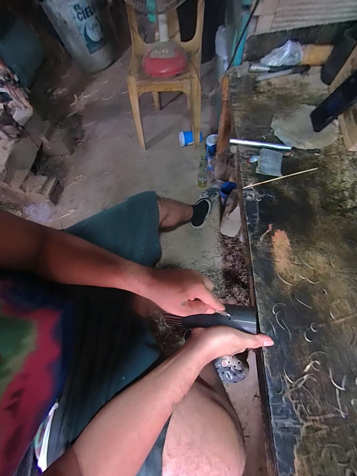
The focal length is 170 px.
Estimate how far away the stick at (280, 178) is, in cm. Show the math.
Edge pixels: (242, 188), (318, 168)
Physical span ≈ 20.0 cm
Span in the image = sqrt((318 - 242)^2 + (188 - 168)^2) = 79 px
Distance = focal length * physical span / span in the image = 170 * 20.0 / 79 = 43.0 cm
